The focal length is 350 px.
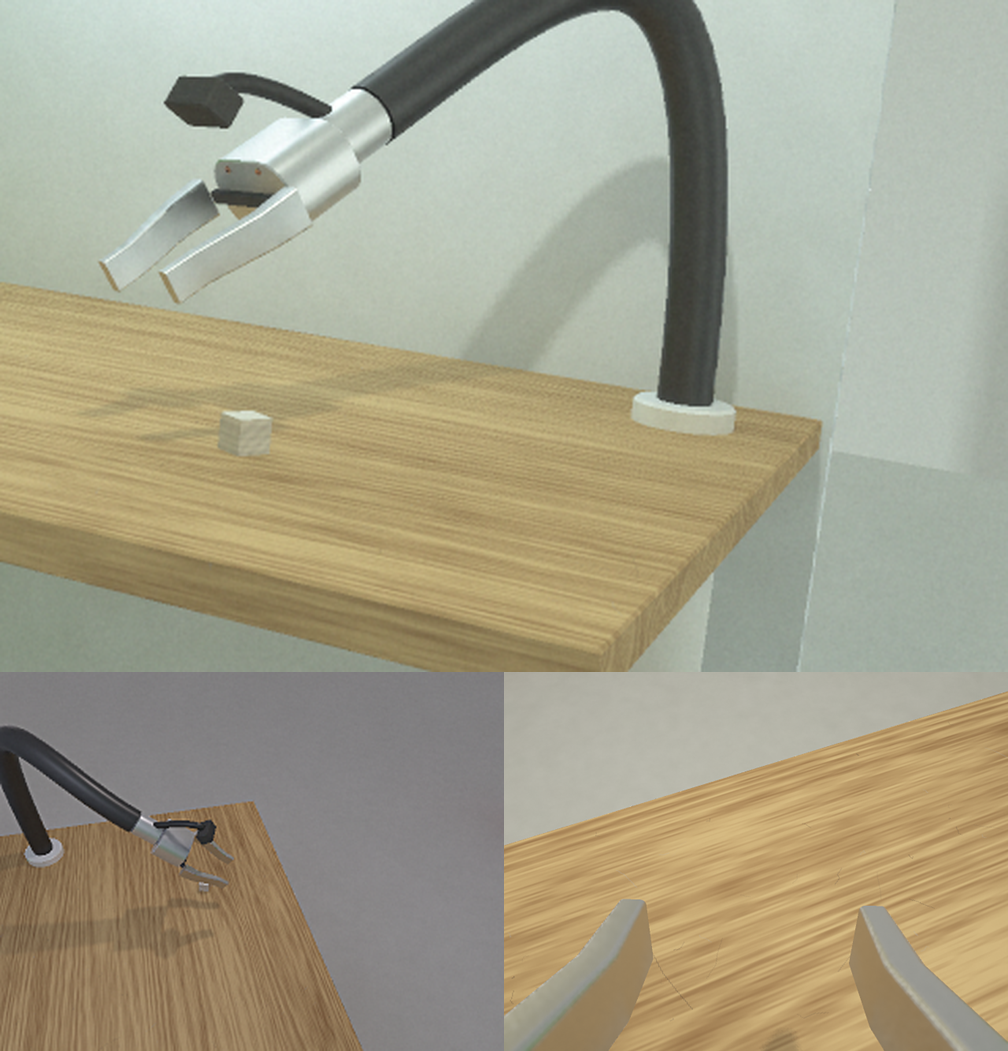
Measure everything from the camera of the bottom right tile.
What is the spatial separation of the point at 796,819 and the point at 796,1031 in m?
0.141

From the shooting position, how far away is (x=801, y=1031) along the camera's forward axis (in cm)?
19.2

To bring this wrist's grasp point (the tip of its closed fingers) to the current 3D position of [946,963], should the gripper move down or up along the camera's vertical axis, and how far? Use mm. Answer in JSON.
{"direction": "down", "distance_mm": 37}

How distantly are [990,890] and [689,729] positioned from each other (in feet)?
4.462

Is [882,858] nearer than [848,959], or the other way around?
[848,959]

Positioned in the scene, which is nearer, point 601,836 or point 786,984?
point 786,984

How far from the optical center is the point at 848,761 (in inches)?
11.39

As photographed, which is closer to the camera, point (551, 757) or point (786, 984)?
point (786, 984)

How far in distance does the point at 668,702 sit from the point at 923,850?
1485mm

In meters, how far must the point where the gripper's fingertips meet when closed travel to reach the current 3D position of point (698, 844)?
0.153

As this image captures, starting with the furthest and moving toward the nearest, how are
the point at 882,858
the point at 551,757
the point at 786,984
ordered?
the point at 551,757
the point at 882,858
the point at 786,984

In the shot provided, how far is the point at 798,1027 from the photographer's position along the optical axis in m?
0.194

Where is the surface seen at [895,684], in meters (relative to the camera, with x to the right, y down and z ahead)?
(0.594, -0.756, 1.517)

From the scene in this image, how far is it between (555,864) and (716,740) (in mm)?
1220

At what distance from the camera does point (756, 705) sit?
4.820 feet

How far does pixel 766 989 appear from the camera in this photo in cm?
20.4

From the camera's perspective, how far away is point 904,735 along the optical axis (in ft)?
0.994

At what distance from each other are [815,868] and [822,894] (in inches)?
0.77

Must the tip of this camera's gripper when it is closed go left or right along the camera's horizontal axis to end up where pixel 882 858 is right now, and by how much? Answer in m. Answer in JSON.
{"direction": "right", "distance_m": 0.088}

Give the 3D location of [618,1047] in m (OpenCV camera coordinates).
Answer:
(-0.074, 0.100, 0.191)

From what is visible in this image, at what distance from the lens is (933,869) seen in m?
0.239

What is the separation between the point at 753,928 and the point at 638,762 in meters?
1.256

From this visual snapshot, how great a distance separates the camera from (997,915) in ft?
0.729

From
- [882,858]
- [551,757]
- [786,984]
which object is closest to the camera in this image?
[786,984]

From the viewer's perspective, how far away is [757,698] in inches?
58.71

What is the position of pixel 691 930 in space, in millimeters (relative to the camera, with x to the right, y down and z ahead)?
(-40, 43, 222)

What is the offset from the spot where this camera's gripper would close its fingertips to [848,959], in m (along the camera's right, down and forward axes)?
(0.056, 0.035, 0.102)
